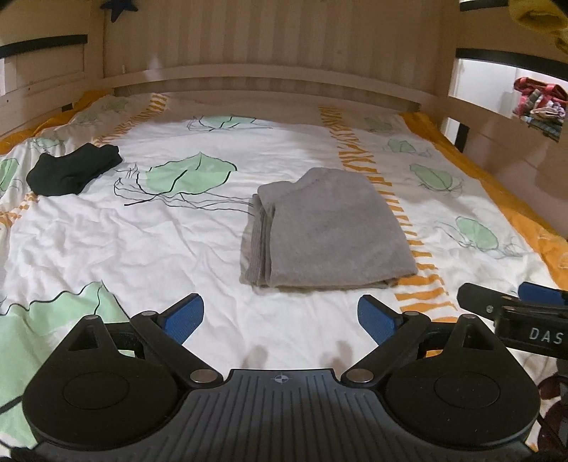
what is distance of the grey garment near (327, 231) to the camera
In millimetres, please. 326 millimetres
What's the camera depth reading for the small black garment near (73, 169)? In millimetres, please. 466 millimetres
how far away is the spot at (370, 323) from the camera in this shot
In millimetres, please. 120 millimetres
Which is the more distant of the spot at (268, 144) and the spot at (196, 97)? the spot at (196, 97)
Which is nearer to us in this shot, the spot at (61, 162) or the spot at (195, 25)? the spot at (61, 162)
how far behind the spot at (123, 349), depth-wise, is the spot at (318, 367)? In millimetres, please. 142 millimetres
From the spot at (61, 162), how far is the small black garment near (73, 169)? In millimetres, please. 89 millimetres
